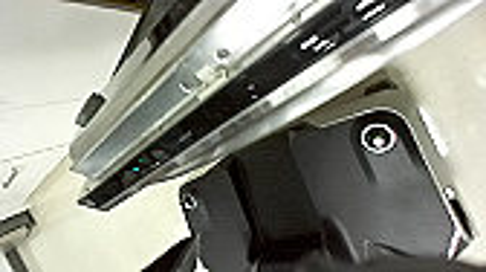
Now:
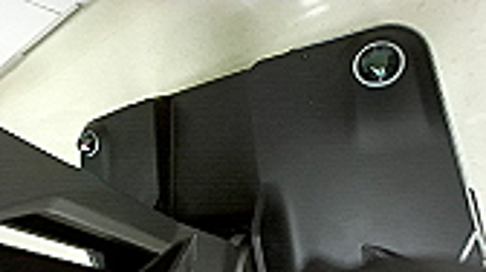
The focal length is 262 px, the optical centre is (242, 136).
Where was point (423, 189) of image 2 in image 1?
[422, 210]
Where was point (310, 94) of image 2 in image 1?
[338, 157]
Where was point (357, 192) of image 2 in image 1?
[382, 215]
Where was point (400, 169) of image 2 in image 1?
[406, 199]
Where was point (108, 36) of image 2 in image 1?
hidden
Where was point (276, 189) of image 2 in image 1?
[330, 220]
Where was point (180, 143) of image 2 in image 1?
[253, 190]
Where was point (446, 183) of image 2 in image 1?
[435, 205]
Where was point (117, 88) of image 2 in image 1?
hidden
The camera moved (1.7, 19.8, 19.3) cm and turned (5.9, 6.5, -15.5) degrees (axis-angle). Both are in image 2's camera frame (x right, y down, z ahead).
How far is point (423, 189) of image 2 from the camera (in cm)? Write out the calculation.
Match in image 1: (422, 210)
Lens distortion: small
With the camera's turn undone = (422, 210) rotated by (-5.9, -6.5, 15.5) degrees = (360, 275)
Shift in y = 275 - 189 = 86 px
Pixels from centre = 275 - 136 = 139 px
Depth = (focal length × move down - pixels from centre × move ahead) / shift = (262 × 19.8 - 139 × 19.3) / 86 = (5187.6 - 2682.7) / 86 = 2504.9 / 86 = 29.1 cm
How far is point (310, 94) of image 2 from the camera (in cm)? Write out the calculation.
Match in image 1: (338, 157)
Lens distortion: small
With the camera's turn undone = (338, 157) rotated by (-5.9, -6.5, 15.5) degrees = (295, 204)
Shift in y = 204 - 94 = 110 px
Pixels from centre = 204 - 136 = 68 px
Depth = (focal length × move down - pixels from centre × move ahead) / shift = (262 × 19.8 - 68 × 19.3) / 110 = (5187.6 - 1312.4) / 110 = 3875.2 / 110 = 35.2 cm
